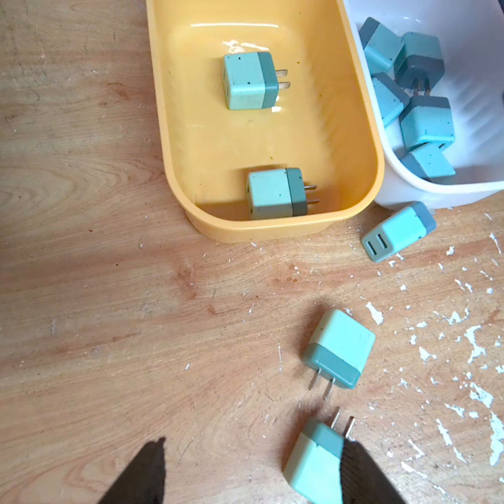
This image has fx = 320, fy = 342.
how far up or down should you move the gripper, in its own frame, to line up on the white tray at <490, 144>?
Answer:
Go 5.0 centimetres up.
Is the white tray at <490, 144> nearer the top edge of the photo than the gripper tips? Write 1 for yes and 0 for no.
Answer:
1.
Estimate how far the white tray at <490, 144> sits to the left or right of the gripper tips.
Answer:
Something like 24.2 centimetres right.
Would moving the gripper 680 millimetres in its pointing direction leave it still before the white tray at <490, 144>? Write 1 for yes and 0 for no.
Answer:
0
